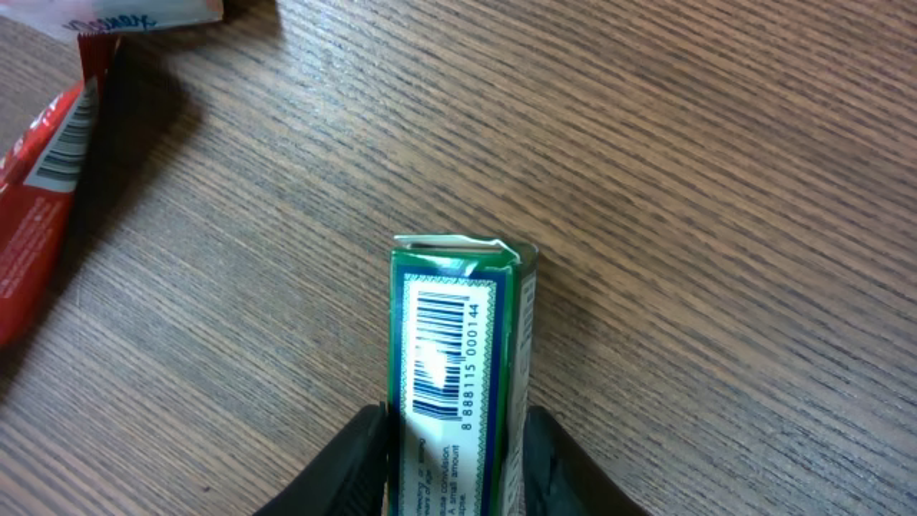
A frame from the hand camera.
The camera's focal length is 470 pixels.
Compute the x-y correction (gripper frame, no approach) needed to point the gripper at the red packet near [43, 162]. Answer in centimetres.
Shift 10.4 cm to the left and 4.4 cm up.
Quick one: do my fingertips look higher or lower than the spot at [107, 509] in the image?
The fingertips are higher in the image.
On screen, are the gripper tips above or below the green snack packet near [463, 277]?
In the image, the gripper tips are below the green snack packet near [463, 277].
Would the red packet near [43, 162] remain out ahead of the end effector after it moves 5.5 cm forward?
no
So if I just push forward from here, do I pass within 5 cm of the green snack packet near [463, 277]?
yes
